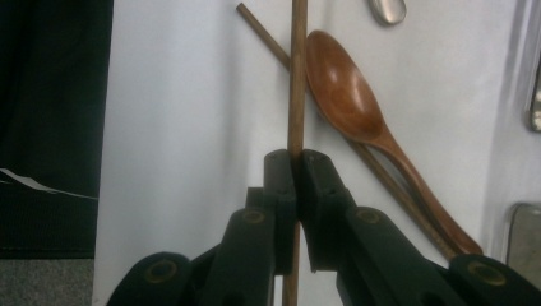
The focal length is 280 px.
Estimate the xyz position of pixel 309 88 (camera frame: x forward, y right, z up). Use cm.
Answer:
(14.1, 2.0, 3.3)

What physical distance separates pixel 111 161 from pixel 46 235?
0.566 ft

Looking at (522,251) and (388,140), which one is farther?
(522,251)

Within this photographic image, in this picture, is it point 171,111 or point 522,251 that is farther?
point 522,251

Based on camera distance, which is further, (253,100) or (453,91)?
(453,91)

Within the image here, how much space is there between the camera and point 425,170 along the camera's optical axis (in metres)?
0.178

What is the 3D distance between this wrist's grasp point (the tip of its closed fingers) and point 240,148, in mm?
50

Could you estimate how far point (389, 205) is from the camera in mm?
175

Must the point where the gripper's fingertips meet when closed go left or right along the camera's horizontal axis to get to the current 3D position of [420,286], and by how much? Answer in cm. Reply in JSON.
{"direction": "right", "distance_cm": 1.6}

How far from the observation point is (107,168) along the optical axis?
14.2cm

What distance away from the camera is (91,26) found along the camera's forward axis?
0.172 m

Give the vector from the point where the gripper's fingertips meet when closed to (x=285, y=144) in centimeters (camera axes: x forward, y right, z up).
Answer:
(4.7, 0.0, 1.1)

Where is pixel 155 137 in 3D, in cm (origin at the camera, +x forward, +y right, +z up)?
(14.5, -6.0, 0.9)

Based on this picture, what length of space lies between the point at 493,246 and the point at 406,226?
0.238 feet

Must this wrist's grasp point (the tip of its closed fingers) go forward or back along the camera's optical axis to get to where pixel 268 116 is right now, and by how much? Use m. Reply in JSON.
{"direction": "forward", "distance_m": 0.043}

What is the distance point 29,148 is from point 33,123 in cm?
1.9

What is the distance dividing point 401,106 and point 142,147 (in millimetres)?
152

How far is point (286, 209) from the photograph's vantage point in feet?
0.222

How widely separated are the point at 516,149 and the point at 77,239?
1.188 ft

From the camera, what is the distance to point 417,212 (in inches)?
6.86

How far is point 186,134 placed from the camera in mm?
148

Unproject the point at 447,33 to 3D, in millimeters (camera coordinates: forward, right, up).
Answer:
(172, 111, 75)

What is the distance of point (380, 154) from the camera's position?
171 millimetres

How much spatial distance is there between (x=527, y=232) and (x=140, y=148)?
0.245 m

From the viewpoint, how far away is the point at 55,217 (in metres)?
0.242
